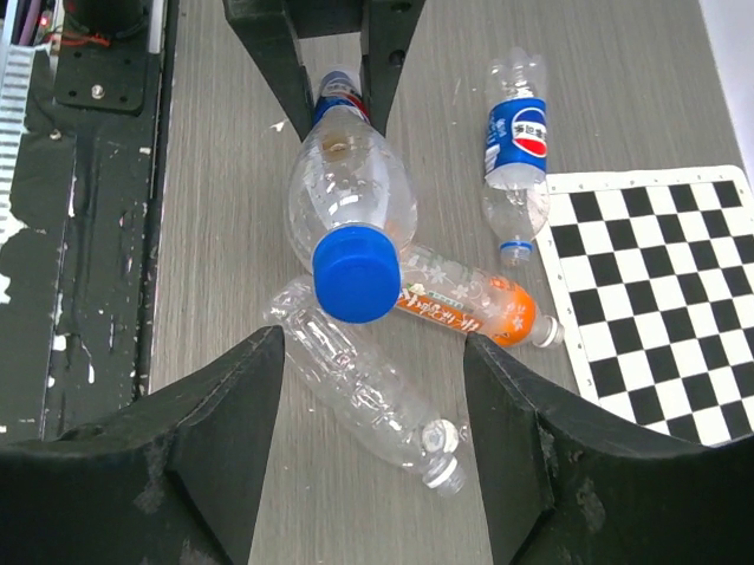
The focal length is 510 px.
<question>From the camera's perspective, should a hand pushing the orange bottle near 463,298 sideways toward the gripper start on its right or left side?
1. left
2. right</question>
<answer>2</answer>
<question>With the camera's leftward direction counted as positive, is the sideways correction the gripper needs to line up with the orange bottle near 463,298 positive or negative?
1. negative
2. positive</question>
<answer>1</answer>
